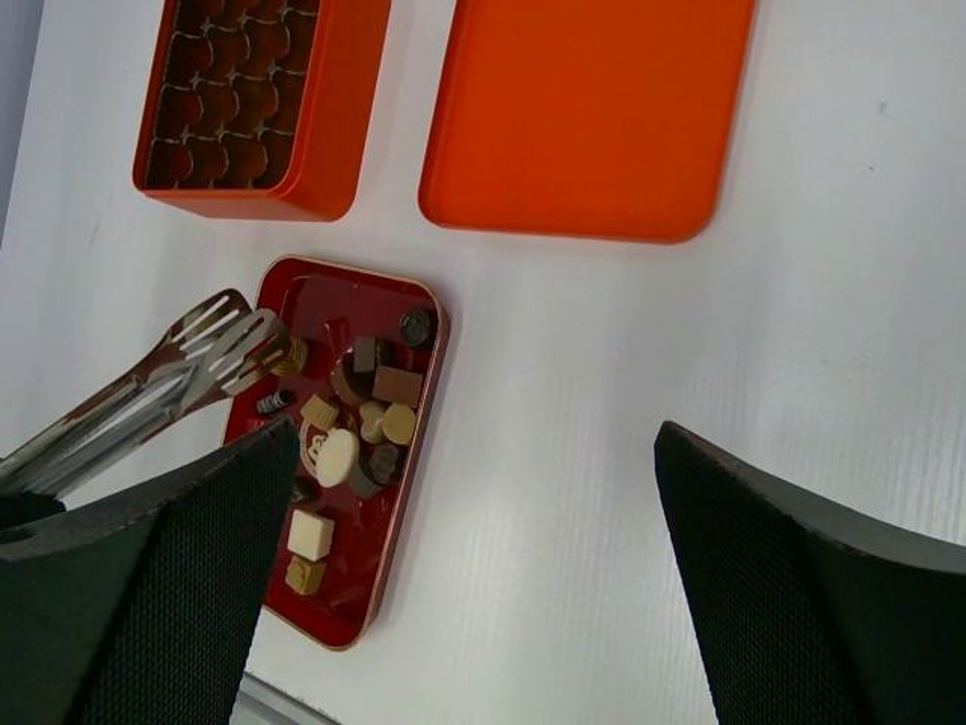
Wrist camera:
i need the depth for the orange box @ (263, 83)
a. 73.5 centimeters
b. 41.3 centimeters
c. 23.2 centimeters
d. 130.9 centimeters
b

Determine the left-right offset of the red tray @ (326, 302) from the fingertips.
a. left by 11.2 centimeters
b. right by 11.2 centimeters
a

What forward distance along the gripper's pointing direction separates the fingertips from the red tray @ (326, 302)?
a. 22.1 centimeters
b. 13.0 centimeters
a

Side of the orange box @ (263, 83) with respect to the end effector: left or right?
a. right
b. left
b

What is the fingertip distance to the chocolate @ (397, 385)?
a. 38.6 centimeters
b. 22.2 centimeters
b

